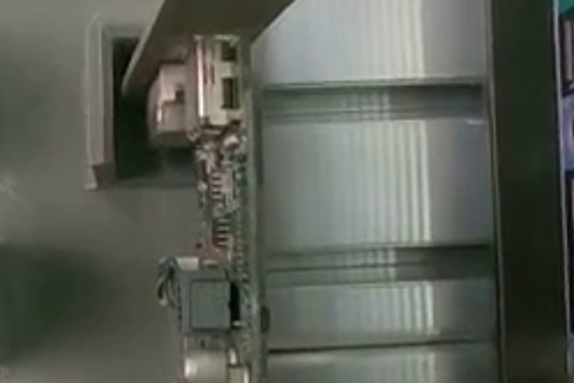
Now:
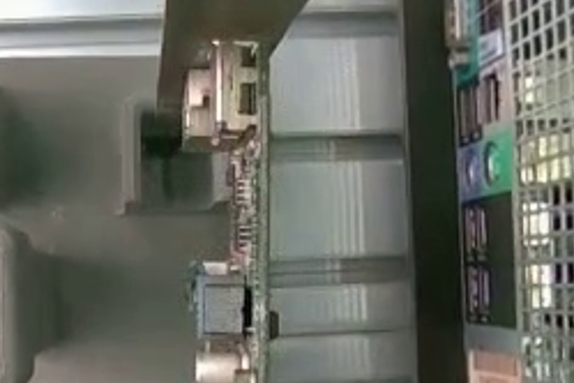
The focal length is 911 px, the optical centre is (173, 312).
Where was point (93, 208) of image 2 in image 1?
[61, 180]
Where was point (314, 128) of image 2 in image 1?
[361, 76]
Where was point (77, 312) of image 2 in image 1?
[40, 320]
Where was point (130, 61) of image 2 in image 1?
out of view
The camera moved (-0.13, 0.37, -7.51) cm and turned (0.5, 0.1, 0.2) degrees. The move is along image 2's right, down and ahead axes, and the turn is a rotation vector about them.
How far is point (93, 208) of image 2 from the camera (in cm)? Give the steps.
In image 1: (61, 180)
Lens distortion: small
With the camera's turn undone = (61, 180) rotated by (-0.5, -0.1, -0.2) degrees = (59, 188)
Parallax in x = 59 - 93 = -34 px
Pixels from centre = 59 - 173 = -114 px
Depth = (focal length * move right - pixels from centre * move ahead) / parallax = (911 * (-0.13) - (-114) * (-7.51)) / (-34) = (-118.43 - 856.14) / (-34) = -974.57 / (-34) = 28.7 cm
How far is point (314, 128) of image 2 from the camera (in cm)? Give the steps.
In image 1: (361, 76)
Lens distortion: small
With the camera's turn undone = (361, 76) rotated by (-0.5, -0.1, -0.2) degrees = (358, 84)
Parallax in x = 358 - 314 = 44 px
Pixels from centre = 358 - 173 = 185 px
Depth = (focal length * move right - pixels from centre * move ahead) / parallax = (911 * (-0.13) - 185 * (-7.51)) / 44 = (-118.43 - (-1389.35)) / 44 = 1270.92 / 44 = 28.9 cm
